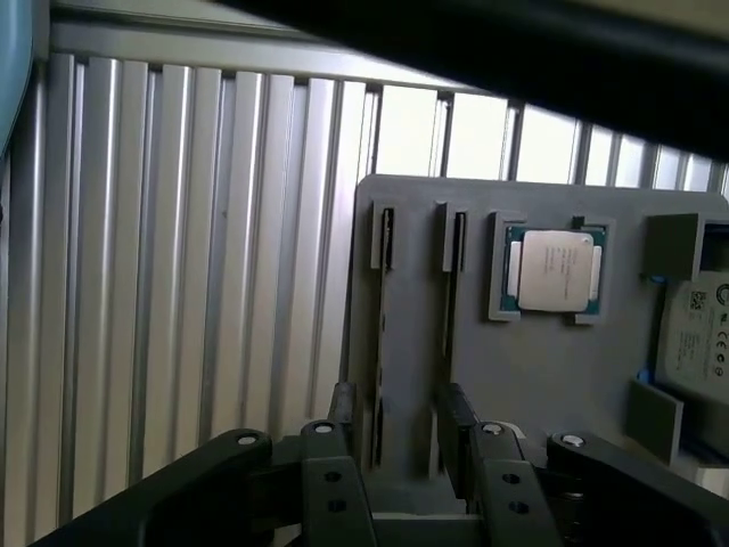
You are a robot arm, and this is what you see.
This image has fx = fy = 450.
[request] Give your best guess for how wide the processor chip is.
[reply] 4 centimeters
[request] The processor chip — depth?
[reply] 24 centimeters
